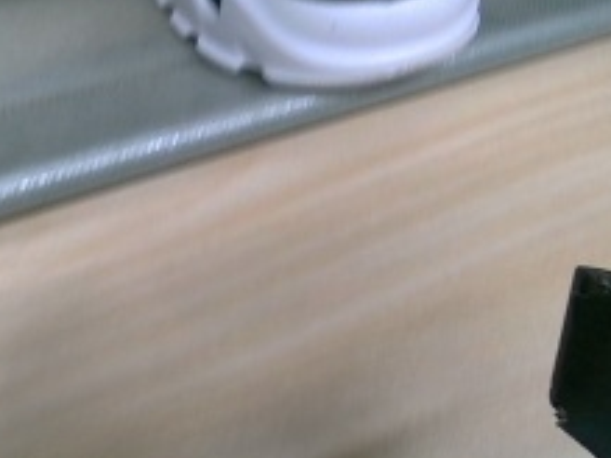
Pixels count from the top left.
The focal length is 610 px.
Question: distance camera point x=171, y=428
No need to be exact.
Answer: About 0.12 m.

Question: In the actual world, point x=444, y=90 is how far from point x=517, y=121? No need to be exact.
Answer: Around 0.02 m.

Question: From where this photo was taken, how far away is point x=464, y=249? No need to be exact.
Answer: That's 0.16 m.

Question: Estimate the camera's range to point x=486, y=370. No need to be exact.
Answer: Somewhere near 0.14 m.

Question: Point x=65, y=411 — depth? No need to be exact.
Answer: 0.12 m from the camera.

Question: How much distance separates the camera from point x=517, y=121? No need to be exact.
Answer: 0.18 m, roughly.

Question: Checking: how far is point x=500, y=37 from point x=486, y=370? No need to be exact.
Answer: ~0.10 m

